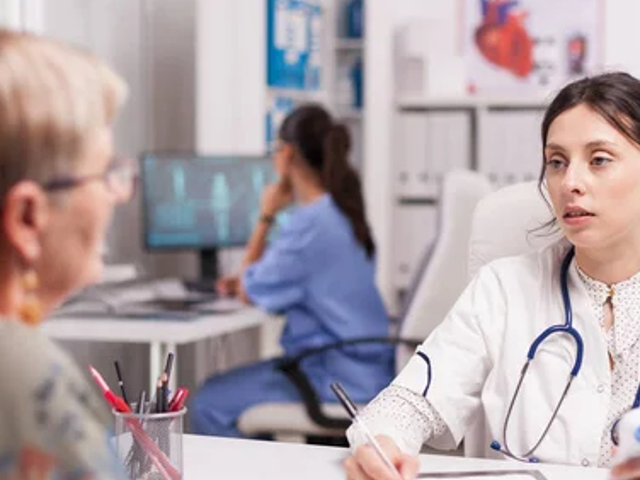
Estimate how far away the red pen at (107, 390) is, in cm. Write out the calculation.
Edges: (90, 365), (130, 413)
Real size across the line of sight ≈ 7.7 cm
Apparent size = sqrt((130 - 90)^2 + (413 - 365)^2) = 62 px
Focal length ≈ 1150 px
Distance from the camera = focal length * real size / apparent size = 1150 * 7.7 / 62 = 142.8 cm
